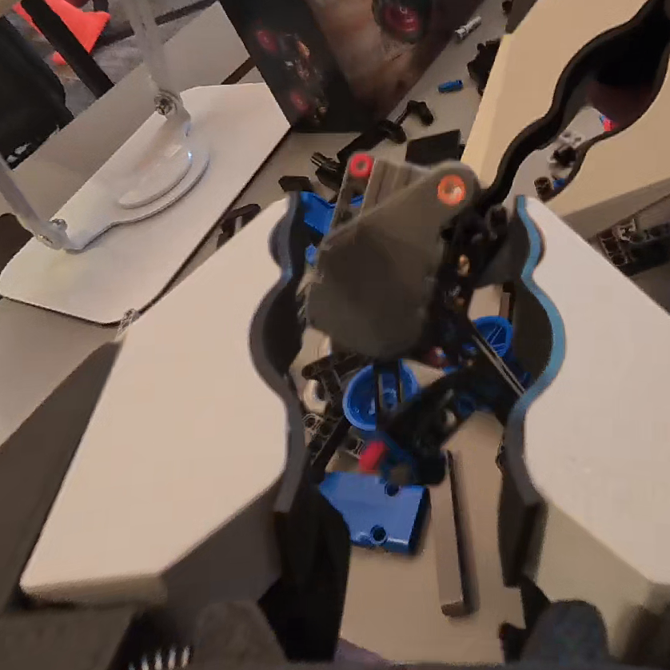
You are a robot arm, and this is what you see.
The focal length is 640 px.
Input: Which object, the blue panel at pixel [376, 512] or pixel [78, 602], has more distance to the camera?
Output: The blue panel at pixel [376, 512]
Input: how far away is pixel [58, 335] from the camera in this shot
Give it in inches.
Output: 16.1 in
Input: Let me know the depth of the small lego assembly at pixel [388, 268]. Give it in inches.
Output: 5.9 in
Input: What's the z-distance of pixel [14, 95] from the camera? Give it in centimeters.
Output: 133.1 cm
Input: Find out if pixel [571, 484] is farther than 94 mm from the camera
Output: No
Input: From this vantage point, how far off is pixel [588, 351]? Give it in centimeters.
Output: 8.7 cm
